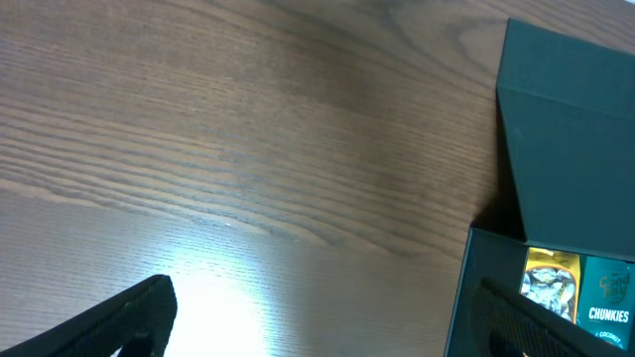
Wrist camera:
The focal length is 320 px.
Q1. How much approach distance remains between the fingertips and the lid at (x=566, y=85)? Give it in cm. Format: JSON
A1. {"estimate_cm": 32.3}

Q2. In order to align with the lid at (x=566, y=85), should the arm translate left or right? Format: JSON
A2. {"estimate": "right"}

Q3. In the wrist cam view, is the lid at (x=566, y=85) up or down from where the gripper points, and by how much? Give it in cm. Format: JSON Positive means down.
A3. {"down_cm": -0.5}

